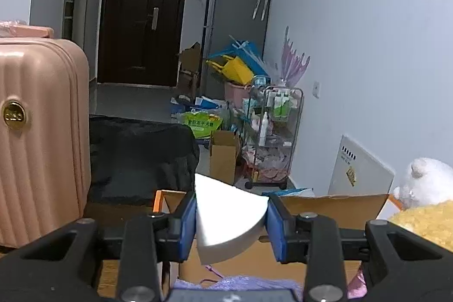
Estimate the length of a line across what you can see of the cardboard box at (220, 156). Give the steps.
Actual span ≈ 17.4 cm
Opposite edges: (209, 155), (236, 159)
Span in the image = √((236 - 209)² + (159 - 155)²) = 27 px
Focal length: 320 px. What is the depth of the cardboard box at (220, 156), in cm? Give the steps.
Depth = focal length × actual span / span in the image = 320 × 17.4 / 27 = 206.2 cm
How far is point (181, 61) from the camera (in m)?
4.37
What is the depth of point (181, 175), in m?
1.11
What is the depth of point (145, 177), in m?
1.09
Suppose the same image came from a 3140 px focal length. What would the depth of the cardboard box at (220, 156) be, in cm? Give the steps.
Depth = focal length × actual span / span in the image = 3140 × 17.4 / 27 = 2023.6 cm
